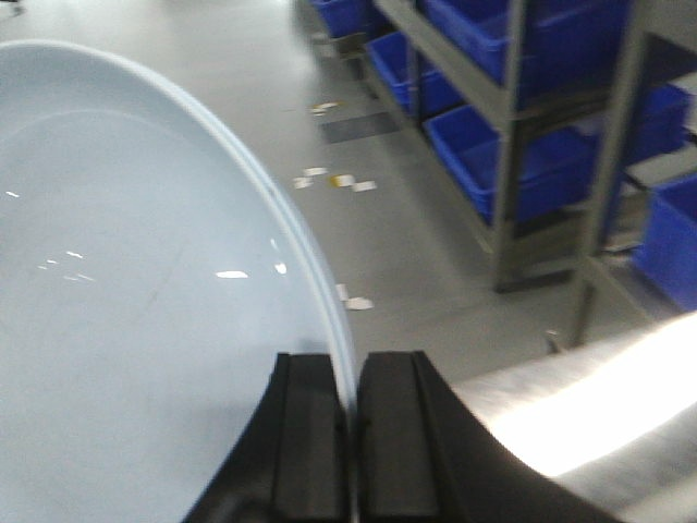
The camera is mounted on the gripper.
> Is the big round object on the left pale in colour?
Yes, it is a pale bluish white.
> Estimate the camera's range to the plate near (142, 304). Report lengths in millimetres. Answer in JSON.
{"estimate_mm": 157}
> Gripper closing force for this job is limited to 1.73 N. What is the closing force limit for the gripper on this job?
1.73 N
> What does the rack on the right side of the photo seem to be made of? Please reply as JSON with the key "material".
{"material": "metal"}
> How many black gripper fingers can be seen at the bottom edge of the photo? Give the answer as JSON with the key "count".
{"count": 2}
